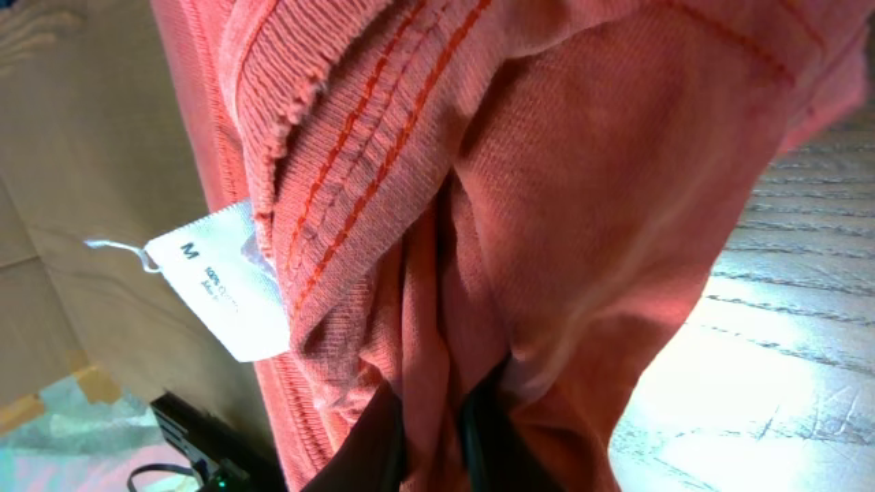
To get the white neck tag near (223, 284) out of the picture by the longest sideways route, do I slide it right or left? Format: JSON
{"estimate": "right"}

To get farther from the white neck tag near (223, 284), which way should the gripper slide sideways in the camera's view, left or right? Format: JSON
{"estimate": "right"}

